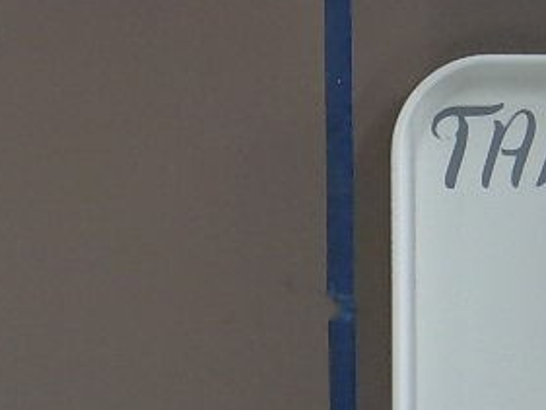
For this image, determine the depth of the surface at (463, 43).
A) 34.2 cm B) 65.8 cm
A)
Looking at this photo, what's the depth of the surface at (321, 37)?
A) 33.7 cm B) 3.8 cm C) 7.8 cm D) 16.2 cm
A)
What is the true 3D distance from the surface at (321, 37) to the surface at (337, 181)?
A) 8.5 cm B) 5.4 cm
B)
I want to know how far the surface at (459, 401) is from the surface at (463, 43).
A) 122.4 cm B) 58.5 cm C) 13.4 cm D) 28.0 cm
C)
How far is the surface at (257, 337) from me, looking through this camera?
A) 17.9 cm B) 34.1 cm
B)
